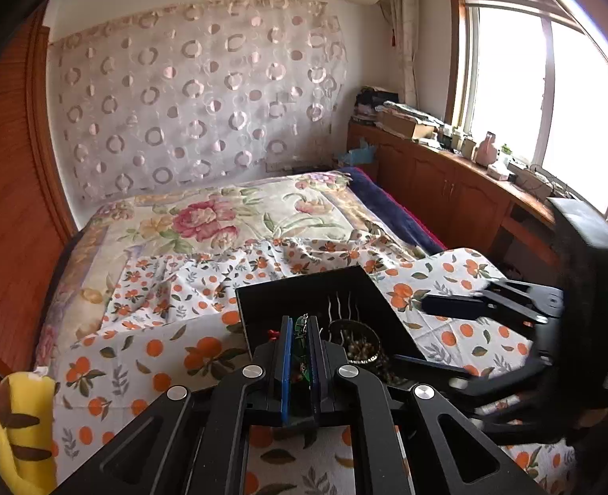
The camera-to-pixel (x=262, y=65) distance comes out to 1.42 metres.
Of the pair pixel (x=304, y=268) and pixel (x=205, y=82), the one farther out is pixel (x=205, y=82).
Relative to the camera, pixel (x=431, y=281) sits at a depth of 0.31 metres.
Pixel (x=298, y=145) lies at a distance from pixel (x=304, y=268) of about 1.50 metres.
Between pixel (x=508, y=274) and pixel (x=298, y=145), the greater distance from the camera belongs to pixel (x=298, y=145).
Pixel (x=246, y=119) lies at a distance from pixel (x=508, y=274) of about 2.13 metres.
